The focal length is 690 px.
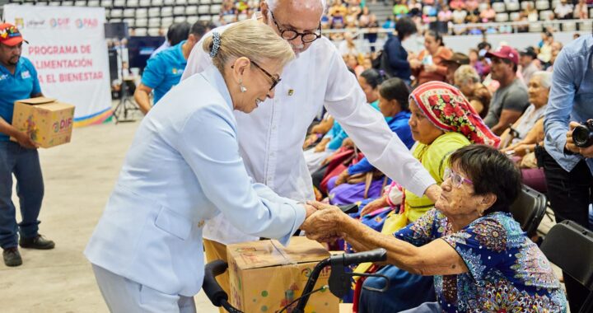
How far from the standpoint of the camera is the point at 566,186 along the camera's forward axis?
10.8 ft

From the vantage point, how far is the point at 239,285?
5.95 ft

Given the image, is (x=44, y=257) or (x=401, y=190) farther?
(x=44, y=257)

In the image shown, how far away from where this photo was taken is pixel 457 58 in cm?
754

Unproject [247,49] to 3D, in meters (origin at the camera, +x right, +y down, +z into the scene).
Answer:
(-0.12, -0.26, 1.71)

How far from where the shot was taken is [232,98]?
1.78 metres

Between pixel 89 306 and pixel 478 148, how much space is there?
108 inches

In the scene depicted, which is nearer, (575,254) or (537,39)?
(575,254)

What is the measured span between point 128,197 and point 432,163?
1.85 metres

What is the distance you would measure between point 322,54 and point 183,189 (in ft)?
3.15

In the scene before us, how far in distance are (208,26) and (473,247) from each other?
399cm

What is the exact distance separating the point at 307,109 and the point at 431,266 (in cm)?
73

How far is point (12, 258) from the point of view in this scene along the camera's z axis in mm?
4723

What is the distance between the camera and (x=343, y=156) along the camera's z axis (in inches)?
213

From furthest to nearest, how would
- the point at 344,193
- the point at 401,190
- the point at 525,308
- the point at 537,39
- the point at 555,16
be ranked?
the point at 555,16
the point at 537,39
the point at 344,193
the point at 401,190
the point at 525,308

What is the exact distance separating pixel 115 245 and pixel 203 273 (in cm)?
25

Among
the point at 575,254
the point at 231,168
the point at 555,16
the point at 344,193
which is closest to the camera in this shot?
the point at 231,168

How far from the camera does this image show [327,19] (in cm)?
1784

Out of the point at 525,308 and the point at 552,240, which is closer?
the point at 525,308

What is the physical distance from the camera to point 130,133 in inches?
439

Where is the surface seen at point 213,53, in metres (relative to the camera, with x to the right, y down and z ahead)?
(-0.21, -0.26, 1.75)

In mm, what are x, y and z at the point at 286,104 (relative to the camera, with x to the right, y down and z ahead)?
(-35, -177, 2330)

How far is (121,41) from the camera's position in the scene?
13.9 meters
